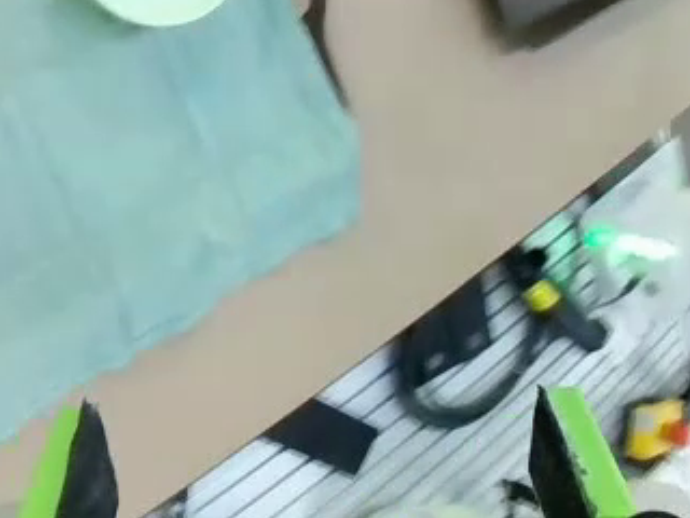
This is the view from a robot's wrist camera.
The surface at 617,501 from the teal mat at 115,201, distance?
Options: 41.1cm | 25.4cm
41.1cm

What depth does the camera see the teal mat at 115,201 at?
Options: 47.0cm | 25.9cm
47.0cm

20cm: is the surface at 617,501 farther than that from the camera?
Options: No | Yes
No

